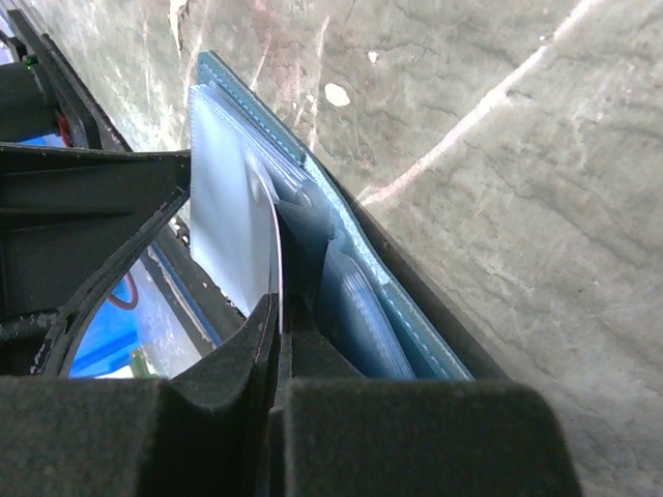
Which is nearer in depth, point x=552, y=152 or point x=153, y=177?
Point x=552, y=152.
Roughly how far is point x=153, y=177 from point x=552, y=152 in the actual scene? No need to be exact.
Approx. 6 inches.
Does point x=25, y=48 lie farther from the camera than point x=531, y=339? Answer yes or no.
Yes.
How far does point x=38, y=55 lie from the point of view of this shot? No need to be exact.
Approx. 14 inches.
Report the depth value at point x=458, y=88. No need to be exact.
Approx. 3 inches.
